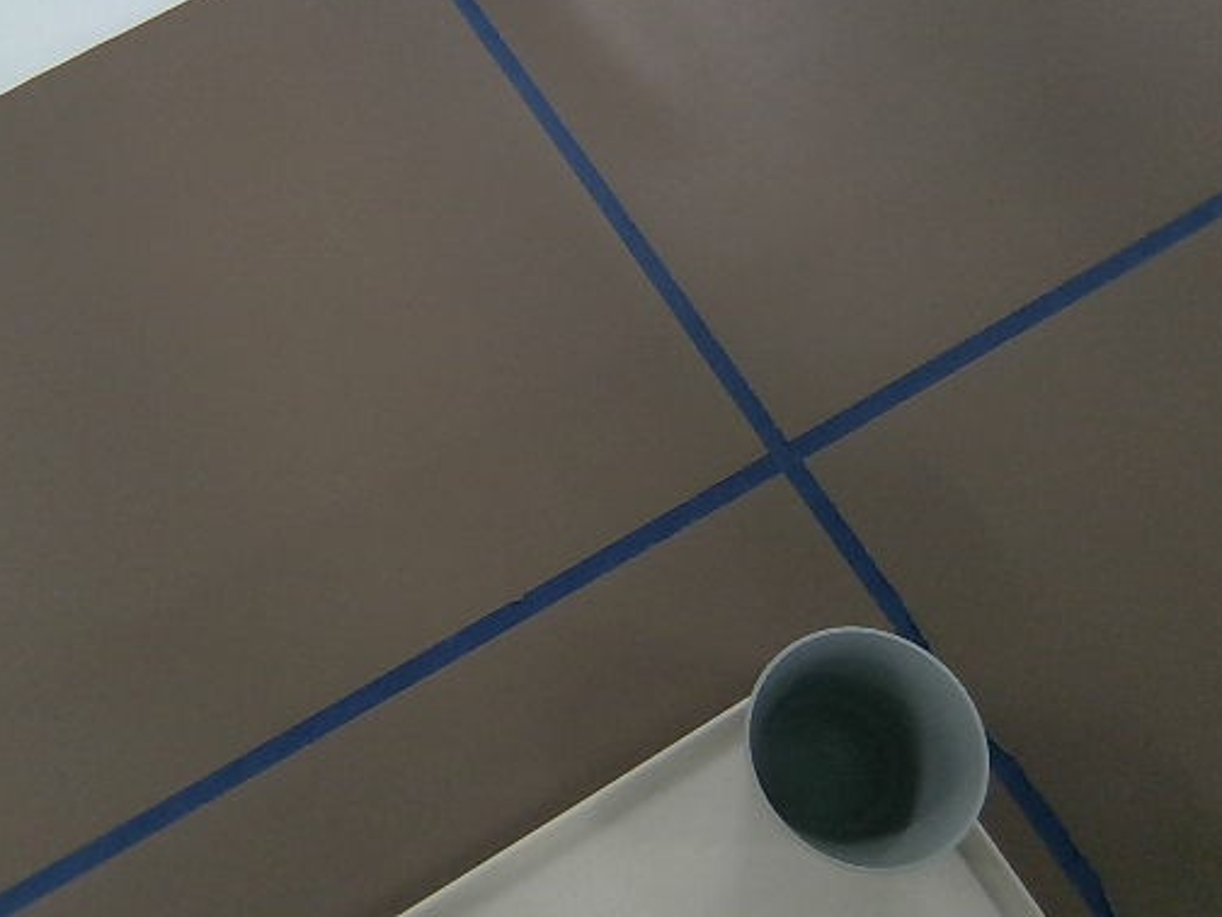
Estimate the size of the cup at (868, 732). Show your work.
Real size: about 8.4 cm
Edge pixels: (868, 629), (868, 867)
Size in pixels = 867 - 629 = 238 px
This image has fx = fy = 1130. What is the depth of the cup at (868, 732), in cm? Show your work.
Distance from the camera = focal length * real size / size in pixels = 1130 * 8.4 / 238 = 39.9 cm
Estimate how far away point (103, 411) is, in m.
0.549
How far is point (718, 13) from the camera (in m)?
0.597
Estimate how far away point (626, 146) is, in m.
0.572
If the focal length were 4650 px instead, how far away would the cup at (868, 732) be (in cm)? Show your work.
Distance from the camera = focal length * real size / size in pixels = 4650 * 8.4 / 238 = 164.1 cm
